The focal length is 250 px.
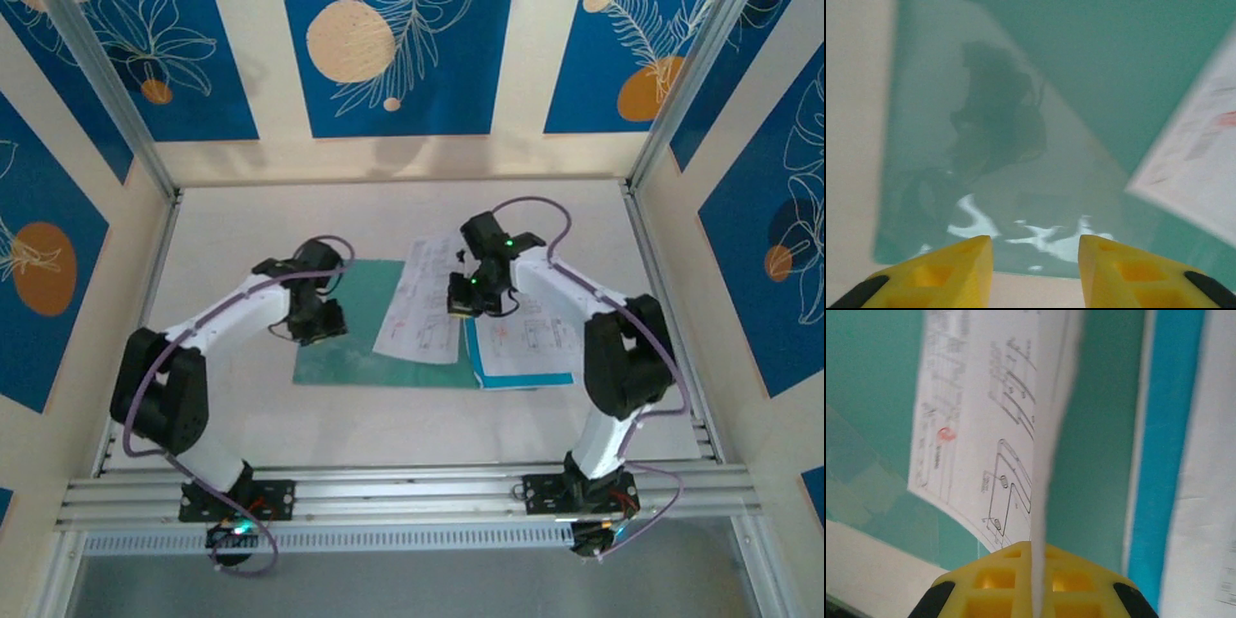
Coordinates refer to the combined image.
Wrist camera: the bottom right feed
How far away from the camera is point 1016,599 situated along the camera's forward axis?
0.056 metres

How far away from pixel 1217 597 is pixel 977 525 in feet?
0.570

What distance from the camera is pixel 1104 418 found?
0.481ft

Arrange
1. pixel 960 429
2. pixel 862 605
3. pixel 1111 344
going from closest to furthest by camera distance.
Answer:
pixel 1111 344 < pixel 960 429 < pixel 862 605

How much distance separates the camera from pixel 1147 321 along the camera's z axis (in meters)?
0.124

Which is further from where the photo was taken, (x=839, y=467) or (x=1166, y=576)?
(x=839, y=467)

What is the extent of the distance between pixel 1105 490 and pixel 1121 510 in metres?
0.017

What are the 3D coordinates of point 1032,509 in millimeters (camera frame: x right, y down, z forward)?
(2, 34, 188)

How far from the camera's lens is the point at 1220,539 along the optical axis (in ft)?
0.461

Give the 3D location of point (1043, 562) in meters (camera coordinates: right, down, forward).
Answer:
(0.004, 0.029, 0.074)

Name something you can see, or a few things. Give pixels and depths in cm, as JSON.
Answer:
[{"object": "folder", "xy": [1102, 438], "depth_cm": 15.1}, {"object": "blue strip", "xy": [1166, 438], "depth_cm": 13.6}, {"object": "paper", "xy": [980, 418], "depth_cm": 18.2}]

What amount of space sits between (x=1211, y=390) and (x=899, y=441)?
0.230m

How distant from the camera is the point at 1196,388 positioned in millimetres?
124

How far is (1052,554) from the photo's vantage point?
0.080m

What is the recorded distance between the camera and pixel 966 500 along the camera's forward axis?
0.212 metres

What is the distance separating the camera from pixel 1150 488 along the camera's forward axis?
0.148m

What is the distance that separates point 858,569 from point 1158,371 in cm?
40.7

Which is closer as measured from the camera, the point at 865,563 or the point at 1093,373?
the point at 1093,373
